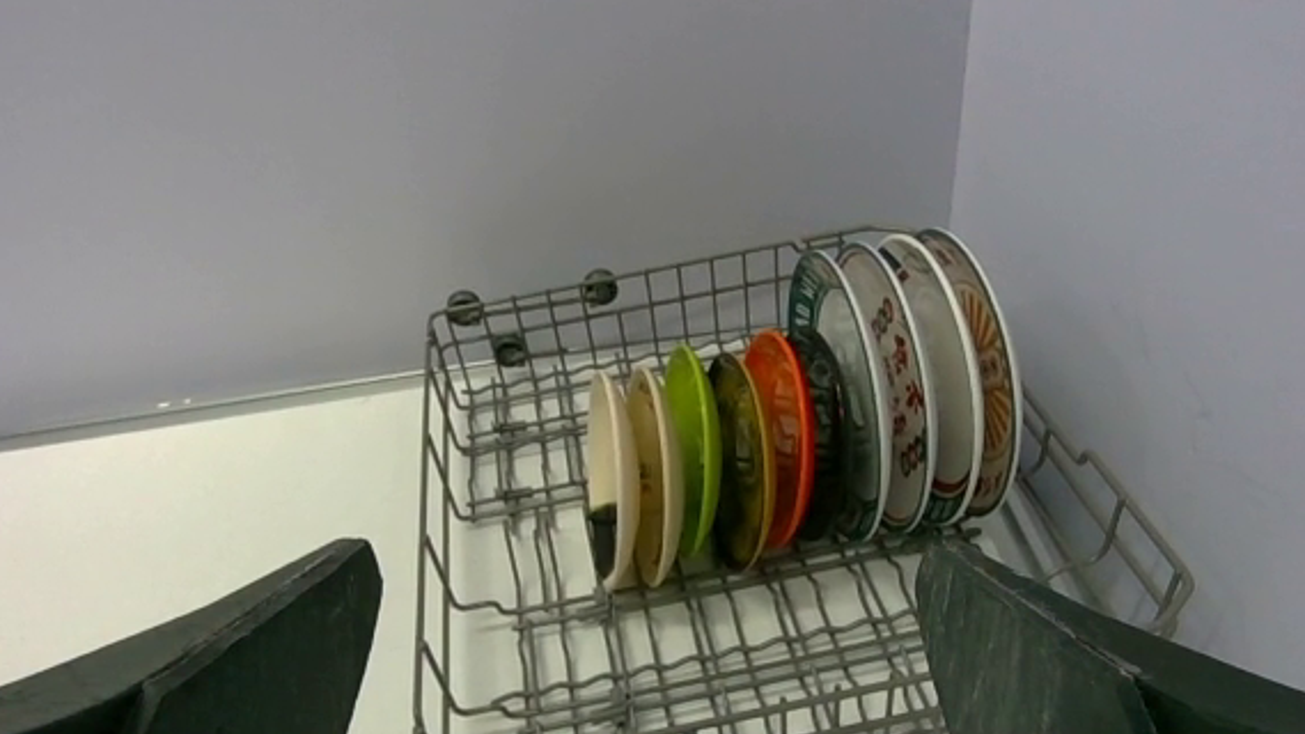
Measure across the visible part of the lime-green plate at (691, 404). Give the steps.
Actual span ≈ 13.0 cm
Edge pixels: (687, 347), (704, 543)
Span in the image = sqrt((704 - 687)^2 + (543 - 347)^2) = 197 px
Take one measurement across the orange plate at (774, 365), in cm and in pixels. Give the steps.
Actual span ≈ 13.2 cm
Edge pixels: (772, 330), (795, 528)
Span in the image = sqrt((795 - 772)^2 + (528 - 330)^2) = 199 px
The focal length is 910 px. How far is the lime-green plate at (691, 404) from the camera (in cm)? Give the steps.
Depth = focal length * actual span / span in the image = 910 * 13.0 / 197 = 60.1 cm
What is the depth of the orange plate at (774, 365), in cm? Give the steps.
Depth = focal length * actual span / span in the image = 910 * 13.2 / 199 = 60.4 cm
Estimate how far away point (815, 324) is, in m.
0.671
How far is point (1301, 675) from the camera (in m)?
0.433
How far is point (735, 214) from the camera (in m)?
0.792
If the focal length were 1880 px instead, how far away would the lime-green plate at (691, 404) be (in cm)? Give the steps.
Depth = focal length * actual span / span in the image = 1880 * 13.0 / 197 = 124.1 cm
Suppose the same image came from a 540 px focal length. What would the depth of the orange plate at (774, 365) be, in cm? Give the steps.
Depth = focal length * actual span / span in the image = 540 * 13.2 / 199 = 35.8 cm
